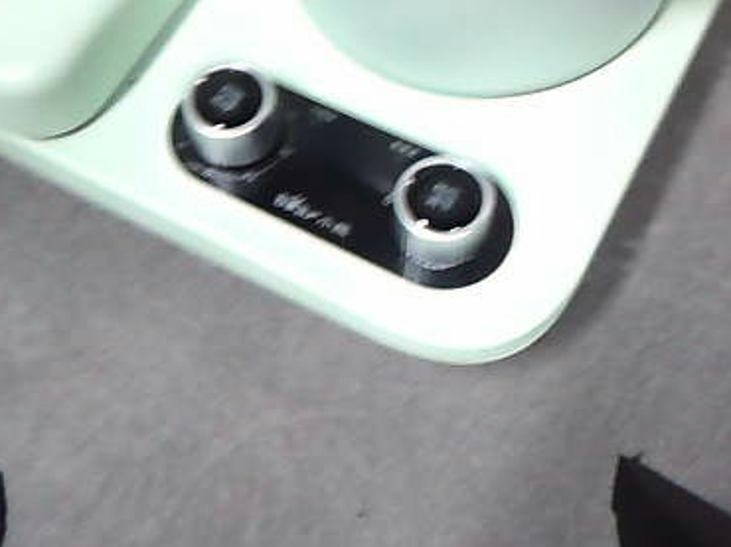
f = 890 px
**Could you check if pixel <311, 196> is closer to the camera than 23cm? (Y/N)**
N

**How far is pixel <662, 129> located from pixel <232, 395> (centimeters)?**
~21.4cm

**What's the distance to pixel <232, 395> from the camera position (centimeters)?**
~34.5cm

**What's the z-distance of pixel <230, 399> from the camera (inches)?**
~13.5in

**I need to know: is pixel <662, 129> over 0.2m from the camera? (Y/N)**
Y

